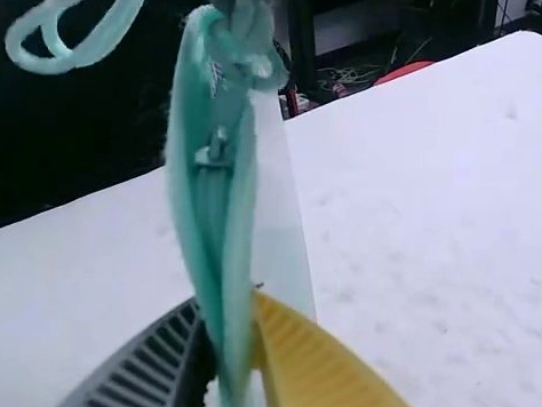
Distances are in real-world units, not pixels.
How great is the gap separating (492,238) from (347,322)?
0.129 m

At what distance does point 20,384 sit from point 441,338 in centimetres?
25.7

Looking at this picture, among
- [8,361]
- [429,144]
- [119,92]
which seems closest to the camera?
[8,361]

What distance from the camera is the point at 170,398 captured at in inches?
3.86

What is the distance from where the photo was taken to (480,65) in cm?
62.4

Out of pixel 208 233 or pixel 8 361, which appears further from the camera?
pixel 8 361

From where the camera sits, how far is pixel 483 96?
21.87 inches

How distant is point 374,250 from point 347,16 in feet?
7.711

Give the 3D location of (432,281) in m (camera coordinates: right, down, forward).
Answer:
(0.106, 0.052, 0.343)

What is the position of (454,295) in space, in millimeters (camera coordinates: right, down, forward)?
(116, 58, 331)

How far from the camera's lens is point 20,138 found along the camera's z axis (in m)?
0.631

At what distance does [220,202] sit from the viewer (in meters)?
0.126

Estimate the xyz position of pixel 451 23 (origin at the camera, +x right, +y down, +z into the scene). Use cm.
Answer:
(77.1, -77.1, 224.9)

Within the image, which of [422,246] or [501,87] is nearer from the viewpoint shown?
[422,246]

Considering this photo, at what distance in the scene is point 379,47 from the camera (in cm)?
268.5

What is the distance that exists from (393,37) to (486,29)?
0.634 metres

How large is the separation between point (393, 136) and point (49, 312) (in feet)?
1.132

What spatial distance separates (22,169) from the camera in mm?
662

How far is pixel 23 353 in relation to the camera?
0.336 meters

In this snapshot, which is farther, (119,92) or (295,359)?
(119,92)

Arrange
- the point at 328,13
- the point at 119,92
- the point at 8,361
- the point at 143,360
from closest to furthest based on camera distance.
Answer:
the point at 143,360, the point at 8,361, the point at 119,92, the point at 328,13

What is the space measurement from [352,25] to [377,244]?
7.791 ft

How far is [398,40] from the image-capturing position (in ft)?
8.639
